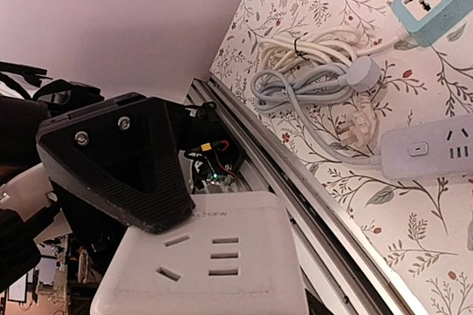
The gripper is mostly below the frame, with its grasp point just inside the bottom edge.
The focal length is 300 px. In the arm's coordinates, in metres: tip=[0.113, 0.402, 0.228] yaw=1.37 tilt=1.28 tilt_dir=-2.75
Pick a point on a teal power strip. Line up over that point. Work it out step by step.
Teal power strip: at (435, 3)
Where the gripper would land: (430, 269)
Error right in the image ≈ 0.108 m
Error up in the image ≈ 0.204 m
Image right, in the arm's axes = (cos(yaw), sin(yaw)) = (cos(1.37), sin(1.37)) = (0.199, 0.980)
Image up, in the arm's axes = (-sin(yaw), cos(yaw)) = (-0.980, 0.199)
Move = error right · image right + error up · image up = 0.108 · (0.199, 0.980) + 0.204 · (-0.980, 0.199) = (-0.178, 0.146) m
New position = tip + move = (0.113, 0.402) + (-0.178, 0.146) = (-0.065, 0.548) m
Distance to move = √((-0.178)² + 0.146²) = 0.230 m
Already lined up (within 0.02 m)? 0.230 ≥ 0.02, so no
